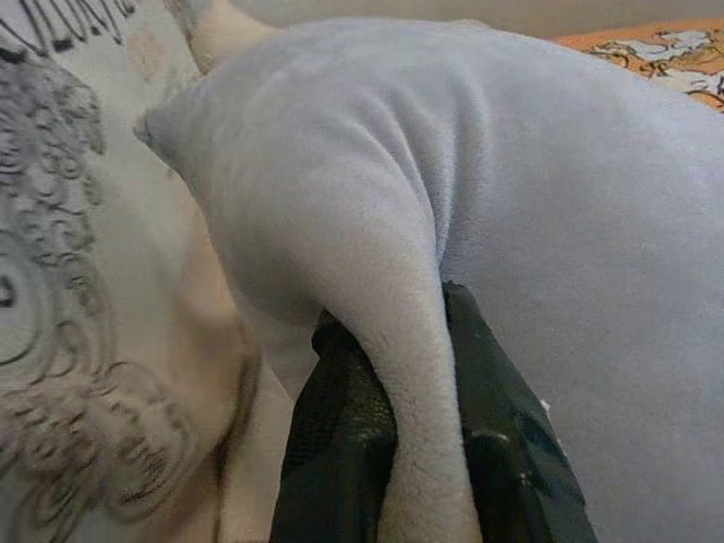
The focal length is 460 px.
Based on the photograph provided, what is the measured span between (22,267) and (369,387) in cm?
21.1

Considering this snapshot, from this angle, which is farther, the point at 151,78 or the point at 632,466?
the point at 151,78

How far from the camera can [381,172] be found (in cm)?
9.0

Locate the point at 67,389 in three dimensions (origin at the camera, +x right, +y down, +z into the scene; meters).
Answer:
(-0.131, 0.051, 0.202)

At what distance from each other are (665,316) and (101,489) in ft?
0.704

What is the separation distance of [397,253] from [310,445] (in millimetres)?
30

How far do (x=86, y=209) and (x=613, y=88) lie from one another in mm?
287

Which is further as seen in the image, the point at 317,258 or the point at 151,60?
the point at 151,60

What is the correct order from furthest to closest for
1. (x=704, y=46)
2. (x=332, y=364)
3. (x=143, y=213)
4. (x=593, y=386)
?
(x=704, y=46)
(x=143, y=213)
(x=593, y=386)
(x=332, y=364)

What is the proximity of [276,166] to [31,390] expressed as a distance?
156mm

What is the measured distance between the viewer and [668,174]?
0.359ft

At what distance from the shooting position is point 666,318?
0.096 meters

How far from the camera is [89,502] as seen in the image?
0.607ft

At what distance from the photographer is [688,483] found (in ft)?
0.274

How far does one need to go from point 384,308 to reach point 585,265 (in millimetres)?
60

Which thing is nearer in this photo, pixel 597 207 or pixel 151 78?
pixel 597 207

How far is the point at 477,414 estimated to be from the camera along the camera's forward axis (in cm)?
5.9

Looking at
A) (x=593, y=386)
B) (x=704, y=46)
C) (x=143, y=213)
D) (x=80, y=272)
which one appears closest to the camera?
(x=593, y=386)

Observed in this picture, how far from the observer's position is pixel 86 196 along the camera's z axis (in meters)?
0.289

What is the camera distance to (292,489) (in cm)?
5.7

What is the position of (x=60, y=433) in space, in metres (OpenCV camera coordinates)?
(-0.118, 0.062, 0.179)

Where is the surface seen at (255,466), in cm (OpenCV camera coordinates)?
(-7.8, 13.9, 33.0)

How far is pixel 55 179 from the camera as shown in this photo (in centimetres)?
26.0
